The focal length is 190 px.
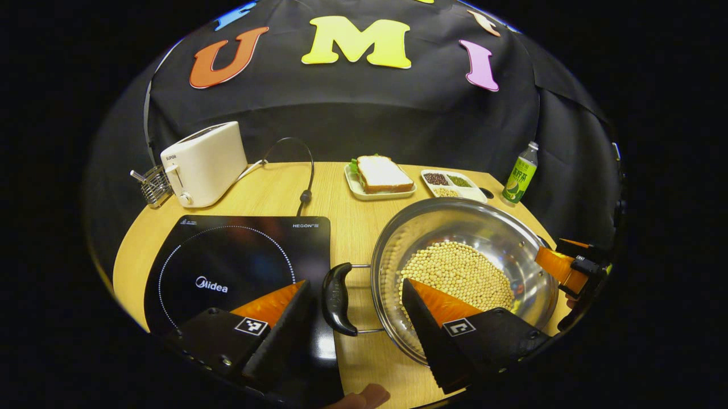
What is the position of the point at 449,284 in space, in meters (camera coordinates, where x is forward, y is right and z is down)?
(0.188, 0.108, 0.110)

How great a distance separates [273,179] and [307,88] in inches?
12.14

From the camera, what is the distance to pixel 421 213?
0.712 ft

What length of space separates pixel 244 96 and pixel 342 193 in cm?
45.9

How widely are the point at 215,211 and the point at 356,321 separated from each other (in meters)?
0.318

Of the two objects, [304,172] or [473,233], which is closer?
[473,233]

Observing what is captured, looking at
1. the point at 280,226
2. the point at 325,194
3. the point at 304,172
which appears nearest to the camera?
the point at 280,226

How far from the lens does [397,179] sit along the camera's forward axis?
0.338 m

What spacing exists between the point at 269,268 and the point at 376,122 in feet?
1.618

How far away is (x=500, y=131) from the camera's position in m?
0.455

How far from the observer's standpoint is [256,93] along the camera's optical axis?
14.11 inches

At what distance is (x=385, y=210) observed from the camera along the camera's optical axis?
0.314 m

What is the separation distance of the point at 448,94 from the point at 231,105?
656 millimetres

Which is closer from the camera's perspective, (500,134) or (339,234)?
(339,234)

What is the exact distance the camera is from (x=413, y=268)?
0.206 metres

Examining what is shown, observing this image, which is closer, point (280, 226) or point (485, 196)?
point (280, 226)

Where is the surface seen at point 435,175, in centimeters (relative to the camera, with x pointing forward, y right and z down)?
(41.3, 17.8, -8.8)

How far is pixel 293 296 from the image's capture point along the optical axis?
10.9 centimetres

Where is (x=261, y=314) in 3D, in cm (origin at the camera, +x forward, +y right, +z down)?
(7.9, -6.1, 7.4)

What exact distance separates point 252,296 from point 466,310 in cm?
17.1

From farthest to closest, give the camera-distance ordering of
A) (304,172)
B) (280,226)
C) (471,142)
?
1. (471,142)
2. (304,172)
3. (280,226)

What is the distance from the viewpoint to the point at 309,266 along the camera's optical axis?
16.2 centimetres

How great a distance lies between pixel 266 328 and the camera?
0.209 ft
